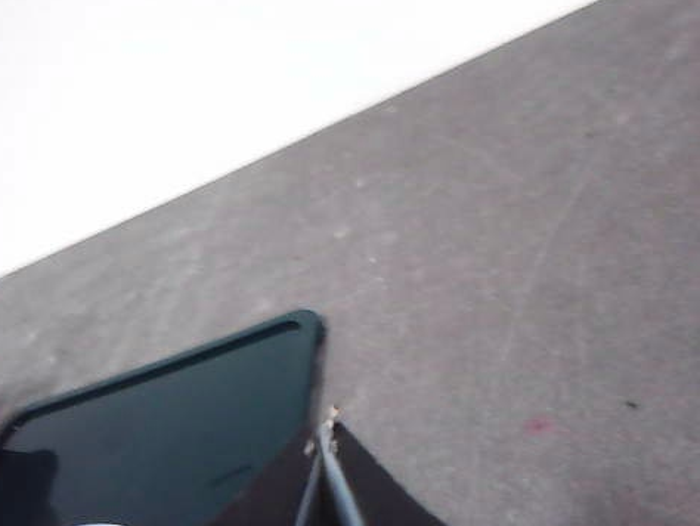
How much reach is still needed along the approach axis to get level with the dark tray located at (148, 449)? Answer: 23.4 cm
what sideways move puts the gripper in line with the dark tray? Answer: left by 10.3 cm
